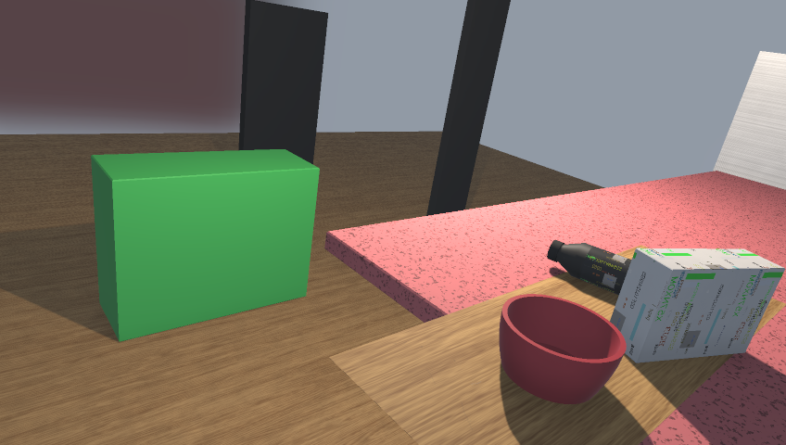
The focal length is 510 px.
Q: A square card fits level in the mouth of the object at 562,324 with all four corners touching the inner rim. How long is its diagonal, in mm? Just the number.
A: 104
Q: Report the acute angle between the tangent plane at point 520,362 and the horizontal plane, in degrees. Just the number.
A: 79
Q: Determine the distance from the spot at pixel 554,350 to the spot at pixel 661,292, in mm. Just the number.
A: 120
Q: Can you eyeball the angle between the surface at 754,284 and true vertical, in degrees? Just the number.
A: 0
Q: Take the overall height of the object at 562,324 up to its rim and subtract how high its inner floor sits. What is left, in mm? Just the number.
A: 49
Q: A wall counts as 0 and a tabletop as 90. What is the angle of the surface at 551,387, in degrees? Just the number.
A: 15
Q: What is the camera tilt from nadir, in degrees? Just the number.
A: 69
